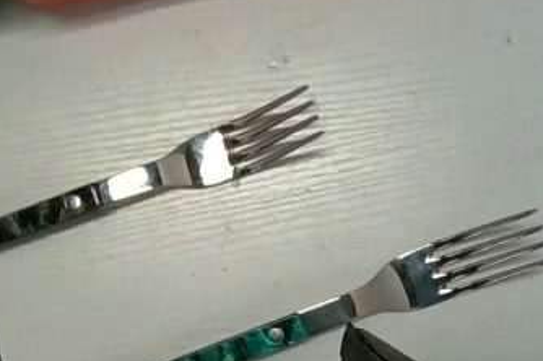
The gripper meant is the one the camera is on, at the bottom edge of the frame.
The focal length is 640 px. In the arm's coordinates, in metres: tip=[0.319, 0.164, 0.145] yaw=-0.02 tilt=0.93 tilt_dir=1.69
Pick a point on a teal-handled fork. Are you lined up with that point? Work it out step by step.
Teal-handled fork: at (301, 330)
Where the gripper would land if it went straight down: (237, 321)
Gap right in the picture ~ 0.027 m
Gap up in the picture ~ -0.003 m
Picture right, in the arm's axes = (cos(yaw), sin(yaw)) = (cos(-0.02), sin(-0.02)) = (1.000, -0.020)
Picture up, in the arm's axes = (-sin(yaw), cos(yaw)) = (0.020, 1.000)
Move = gap right * picture right + gap up * picture up = 0.027 * (1.000, -0.020) + (-0.003) * (0.020, 1.000) = (0.027, -0.004) m
Goal = tip + move = (0.319, 0.164) + (0.027, -0.004) = (0.346, 0.160) m
Distance to move = sqrt(0.027**2 + (-0.004)**2) = 0.027 m
Lined up (within 0.02 m)? 0.027 >= 0.02, so no
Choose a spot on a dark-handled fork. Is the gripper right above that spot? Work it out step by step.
Dark-handled fork: at (90, 199)
Where the gripper would land if it went straight down: (237, 321)
Gap right in the picture ~ -0.064 m
Gap up in the picture ~ 0.053 m
Picture right, in the arm's axes = (cos(yaw), sin(yaw)) = (cos(-0.02), sin(-0.02)) = (1.000, -0.020)
Picture up, in the arm's axes = (-sin(yaw), cos(yaw)) = (0.020, 1.000)
Move = gap right * picture right + gap up * picture up = -0.064 * (1.000, -0.020) + 0.053 * (0.020, 1.000) = (-0.063, 0.054) m
Goal = tip + move = (0.319, 0.164) + (-0.063, 0.054) = (0.256, 0.218) m
Distance to move = sqrt((-0.063)**2 + 0.054**2) = 0.083 m
Lined up (within 0.02 m)? 0.083 >= 0.02, so no
